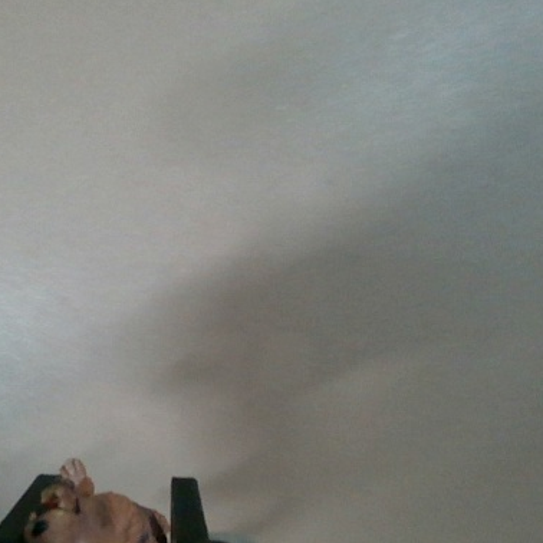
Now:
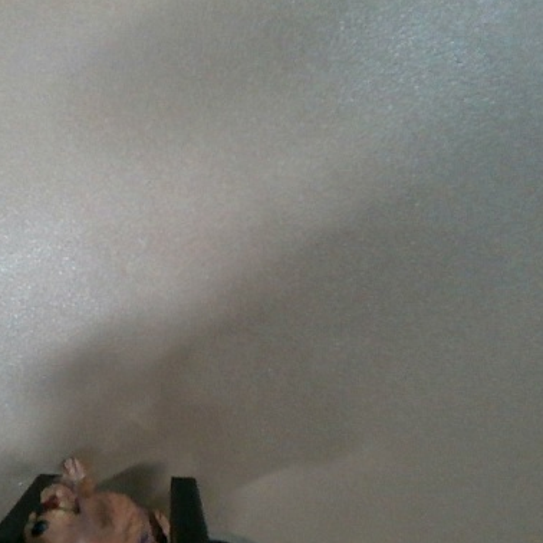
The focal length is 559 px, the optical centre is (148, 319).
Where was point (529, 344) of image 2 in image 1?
[235, 427]
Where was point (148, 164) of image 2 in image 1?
out of view
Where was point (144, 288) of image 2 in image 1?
out of view
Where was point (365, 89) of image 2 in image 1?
[106, 264]
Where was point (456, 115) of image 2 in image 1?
[165, 280]
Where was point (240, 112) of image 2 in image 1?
[28, 279]
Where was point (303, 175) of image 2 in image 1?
[72, 319]
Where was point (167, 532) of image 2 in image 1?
on the gripper
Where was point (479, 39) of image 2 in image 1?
[173, 233]
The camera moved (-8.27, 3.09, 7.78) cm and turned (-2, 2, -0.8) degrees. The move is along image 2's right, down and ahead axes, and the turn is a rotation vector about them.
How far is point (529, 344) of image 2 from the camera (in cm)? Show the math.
Match in image 1: (235, 427)
Lens distortion: small
Without the rotation = (235, 427) rotated by (2, -2, 0.8) degrees = (213, 407)
Parallax in x = 213 − 529 = -316 px
Pixels from centre = 213 − 148 = 65 px
Depth = (focal length × move right − pixels from centre × move ahead) ÷ parallax = (559 × (-8.27) − 65 × 7.78) ÷ (-316) = (-4622.93 − 505.7) ÷ (-316) = -5128.63 ÷ (-316) = 16.2 cm
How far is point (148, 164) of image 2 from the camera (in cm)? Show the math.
Match in image 1: out of view, so can't triangulate
Depth by eye ≈ 15.6 cm
